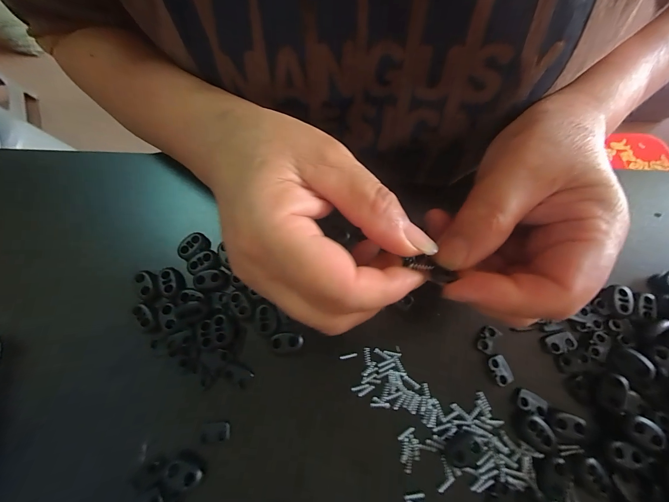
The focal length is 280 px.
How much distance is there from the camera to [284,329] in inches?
7.50

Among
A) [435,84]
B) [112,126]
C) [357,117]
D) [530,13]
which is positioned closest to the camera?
[530,13]

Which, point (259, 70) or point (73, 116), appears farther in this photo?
point (73, 116)

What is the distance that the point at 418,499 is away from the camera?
163mm

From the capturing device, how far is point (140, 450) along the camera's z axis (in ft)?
0.57

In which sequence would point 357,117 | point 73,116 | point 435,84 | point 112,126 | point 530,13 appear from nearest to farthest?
point 530,13 < point 435,84 < point 357,117 < point 73,116 < point 112,126

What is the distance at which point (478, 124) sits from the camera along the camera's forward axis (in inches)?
6.61

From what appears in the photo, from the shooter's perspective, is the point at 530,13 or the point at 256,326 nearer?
the point at 530,13

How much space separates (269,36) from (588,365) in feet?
0.87

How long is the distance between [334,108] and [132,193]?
1.218 feet

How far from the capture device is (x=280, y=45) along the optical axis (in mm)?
145

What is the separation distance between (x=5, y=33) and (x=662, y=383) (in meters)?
1.85

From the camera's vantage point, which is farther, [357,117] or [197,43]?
[357,117]

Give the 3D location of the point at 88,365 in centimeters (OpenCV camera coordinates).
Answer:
(-27.9, 13.0, 32.2)

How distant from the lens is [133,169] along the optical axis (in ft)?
1.34

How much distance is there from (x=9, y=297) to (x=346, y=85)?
1.180 feet

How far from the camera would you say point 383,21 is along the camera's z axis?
139 mm

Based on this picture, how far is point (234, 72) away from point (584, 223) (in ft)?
0.58

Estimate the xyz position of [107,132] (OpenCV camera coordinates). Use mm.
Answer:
(-1092, -570, 1362)

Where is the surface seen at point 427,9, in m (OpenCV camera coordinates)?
(0.043, -0.111, 0.131)

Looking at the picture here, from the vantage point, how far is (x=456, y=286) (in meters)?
0.12

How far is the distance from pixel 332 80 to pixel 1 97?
1479mm

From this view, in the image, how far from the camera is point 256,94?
15.8cm
